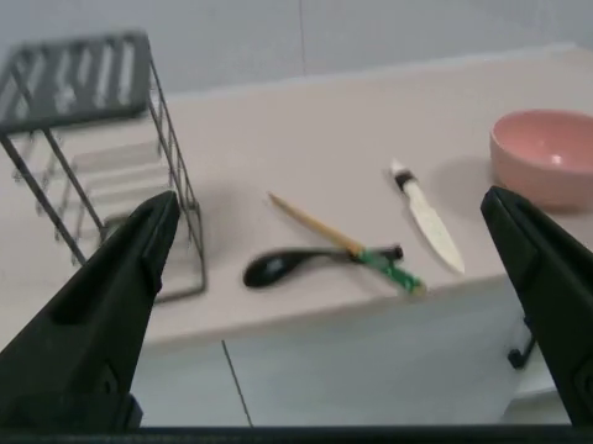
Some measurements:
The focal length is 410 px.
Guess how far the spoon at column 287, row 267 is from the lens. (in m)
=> 0.398 meters
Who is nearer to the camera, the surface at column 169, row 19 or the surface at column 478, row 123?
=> the surface at column 478, row 123
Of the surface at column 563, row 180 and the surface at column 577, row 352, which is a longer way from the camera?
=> the surface at column 563, row 180
